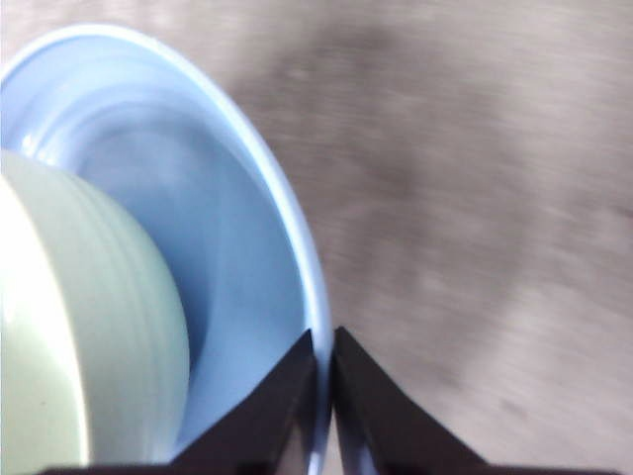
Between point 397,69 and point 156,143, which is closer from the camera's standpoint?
point 156,143

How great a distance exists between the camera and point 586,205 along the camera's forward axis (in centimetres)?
16.4

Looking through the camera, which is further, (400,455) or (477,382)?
(477,382)

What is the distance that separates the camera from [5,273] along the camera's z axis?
169 millimetres

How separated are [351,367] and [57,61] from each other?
14.7 cm

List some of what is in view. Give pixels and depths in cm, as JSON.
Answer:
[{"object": "bowl", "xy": [89, 336], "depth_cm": 10.5}]

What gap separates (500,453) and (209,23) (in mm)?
280

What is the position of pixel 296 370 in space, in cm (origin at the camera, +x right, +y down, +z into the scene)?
(-0.6, 2.9, 9.6)

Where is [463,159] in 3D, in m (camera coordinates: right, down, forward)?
(0.059, -0.032, 0.189)

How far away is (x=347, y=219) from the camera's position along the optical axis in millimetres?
215

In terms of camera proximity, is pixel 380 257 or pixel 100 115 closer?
pixel 100 115

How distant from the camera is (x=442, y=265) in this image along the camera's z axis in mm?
189

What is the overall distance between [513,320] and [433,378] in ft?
0.134

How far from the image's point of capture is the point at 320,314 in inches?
4.39

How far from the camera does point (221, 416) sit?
0.147m

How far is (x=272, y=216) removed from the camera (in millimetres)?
134

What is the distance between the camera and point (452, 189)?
0.625ft

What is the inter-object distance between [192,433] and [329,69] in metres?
0.178
